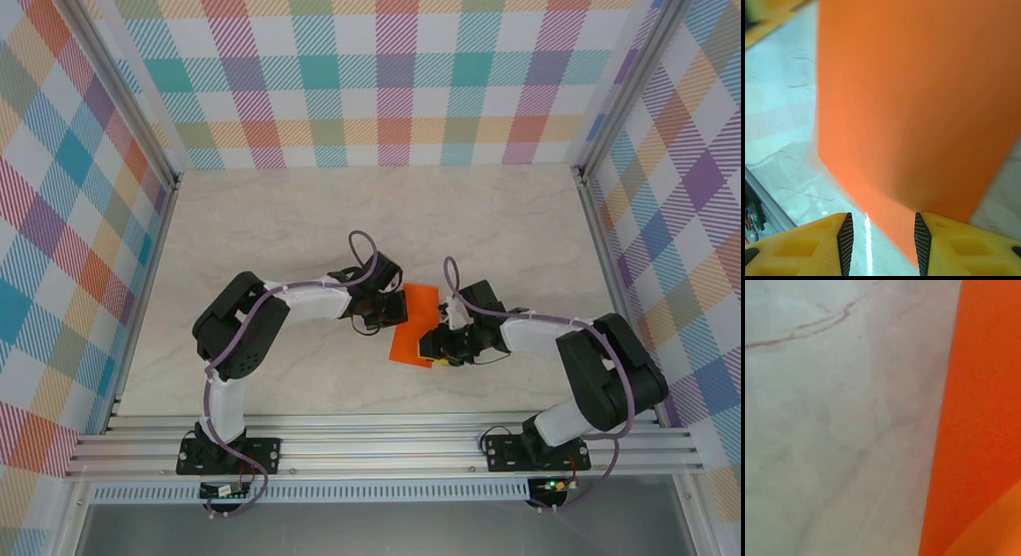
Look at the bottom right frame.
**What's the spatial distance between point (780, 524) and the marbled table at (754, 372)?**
Looks like 22 millimeters.

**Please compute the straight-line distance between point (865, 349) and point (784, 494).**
approx 24 millimeters

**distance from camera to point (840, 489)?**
Roughly 78 millimeters from the viewpoint.

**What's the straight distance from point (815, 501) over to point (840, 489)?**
Best guess: 4 millimeters.

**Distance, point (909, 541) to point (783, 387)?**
It comes to 33 millimeters.

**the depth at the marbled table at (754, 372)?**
The camera is 70 millimeters from the marbled table at (754, 372).

